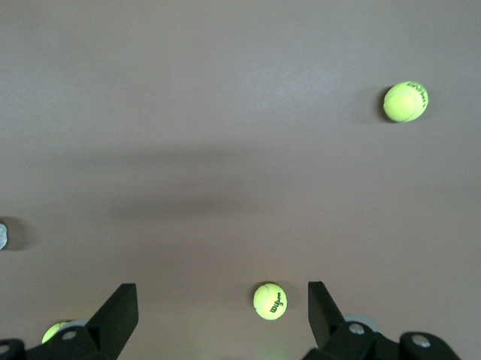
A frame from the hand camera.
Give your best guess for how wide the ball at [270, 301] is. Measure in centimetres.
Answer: 6.9 centimetres.
